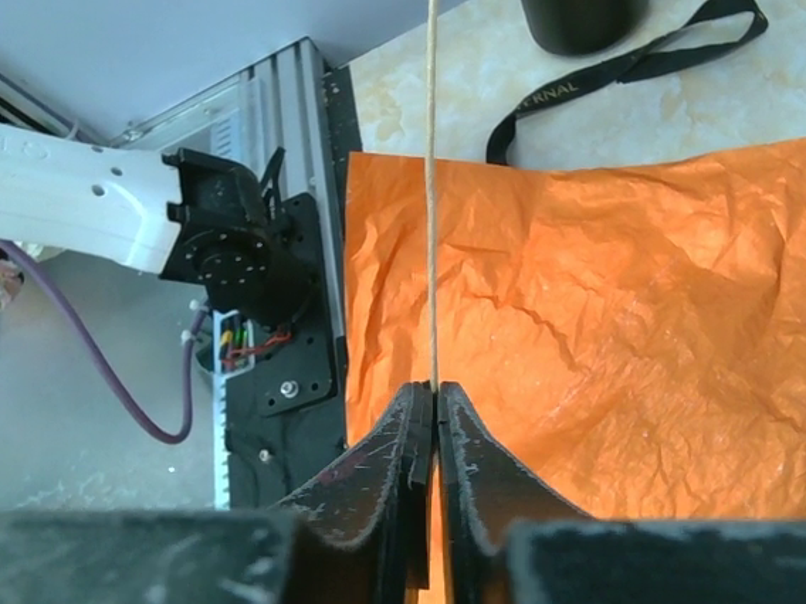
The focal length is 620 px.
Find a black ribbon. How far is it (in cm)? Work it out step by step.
Location: (646, 61)
Edges: (488, 141), (757, 6)
Size in the image = √((757 − 488)² + (141 − 6)²) = 301 px
True size ≈ 21.5 cm
Distance from the camera = focal length × true size / size in the image = 620 × 21.5 / 301 = 44.3 cm
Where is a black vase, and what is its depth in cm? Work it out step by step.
Location: (583, 2)
Edges: (524, 10), (646, 10)
Size in the image = 646 − 524 = 122 px
True size ≈ 9.7 cm
Distance from the camera = focal length × true size / size in the image = 620 × 9.7 / 122 = 49.3 cm
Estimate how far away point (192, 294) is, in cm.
57.3
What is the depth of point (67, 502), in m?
0.53
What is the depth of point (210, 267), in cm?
40.3
